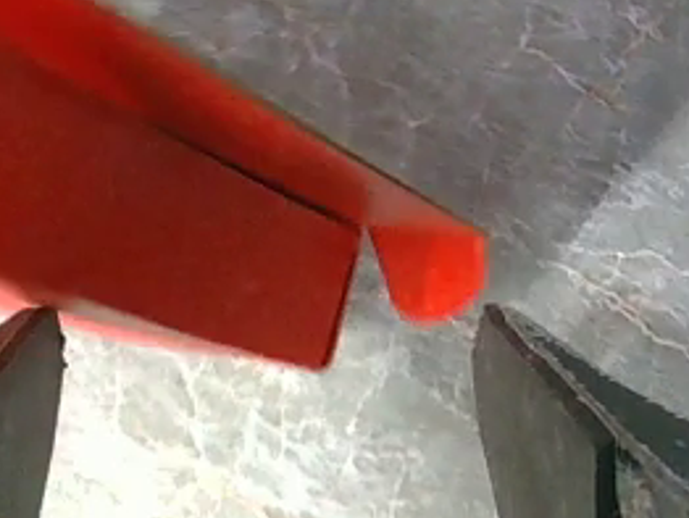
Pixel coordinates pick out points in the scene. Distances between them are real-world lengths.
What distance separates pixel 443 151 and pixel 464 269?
0.069 feet

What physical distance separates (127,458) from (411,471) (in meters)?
0.06

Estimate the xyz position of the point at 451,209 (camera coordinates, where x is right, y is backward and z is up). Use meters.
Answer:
(0.018, -0.180, 0.009)

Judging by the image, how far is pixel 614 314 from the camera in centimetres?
17.0

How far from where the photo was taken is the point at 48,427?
141 millimetres

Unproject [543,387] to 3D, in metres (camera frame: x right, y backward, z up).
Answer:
(0.022, -0.115, -0.014)

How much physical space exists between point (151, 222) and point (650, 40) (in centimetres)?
8.7

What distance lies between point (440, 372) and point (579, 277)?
3.0 cm

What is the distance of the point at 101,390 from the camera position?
214 mm

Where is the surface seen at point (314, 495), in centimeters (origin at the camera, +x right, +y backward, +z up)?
(-0.6, -19.6, -4.4)

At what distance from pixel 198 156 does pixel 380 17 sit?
64mm

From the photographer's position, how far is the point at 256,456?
0.656 ft

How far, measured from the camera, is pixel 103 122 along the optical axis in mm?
112

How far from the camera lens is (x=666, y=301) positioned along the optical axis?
0.17 metres

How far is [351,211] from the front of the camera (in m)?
0.16

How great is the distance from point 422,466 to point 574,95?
0.07 meters

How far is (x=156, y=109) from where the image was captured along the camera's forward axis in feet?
0.39

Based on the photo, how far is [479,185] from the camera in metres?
0.18
